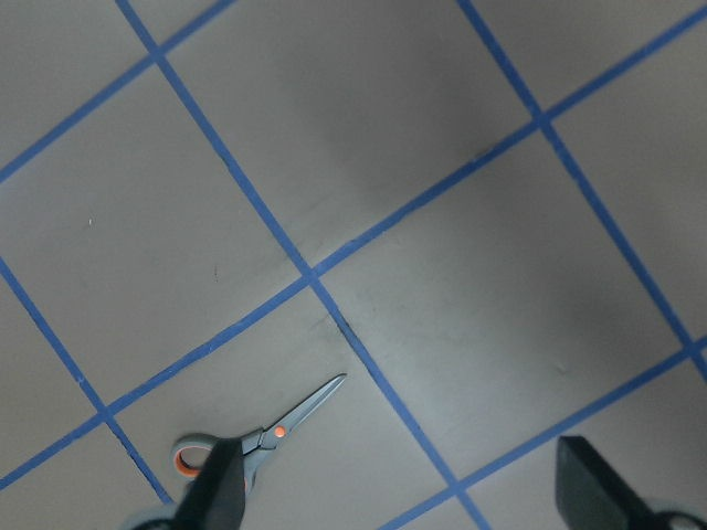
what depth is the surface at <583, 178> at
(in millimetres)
Somewhere near 434 mm.
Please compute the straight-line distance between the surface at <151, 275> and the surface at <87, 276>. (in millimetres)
It comes to 62 mm.
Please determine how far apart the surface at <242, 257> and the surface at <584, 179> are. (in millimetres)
About 307 mm, straight-line.
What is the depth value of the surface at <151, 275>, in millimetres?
I'd say 472 mm.
